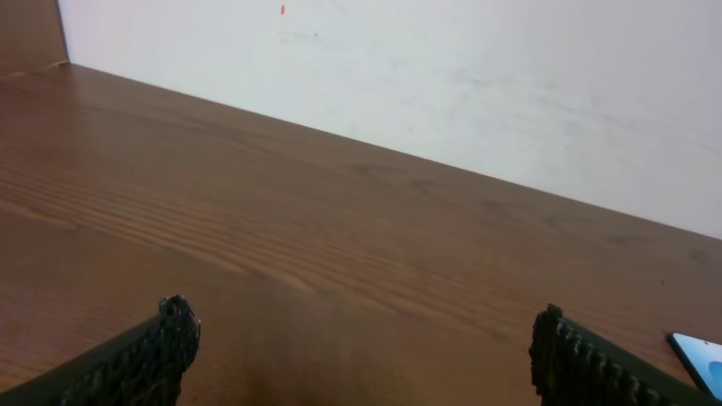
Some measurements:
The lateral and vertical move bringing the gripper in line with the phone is 13 inches to the right and 9 inches down.
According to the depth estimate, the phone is 14 inches from the camera.
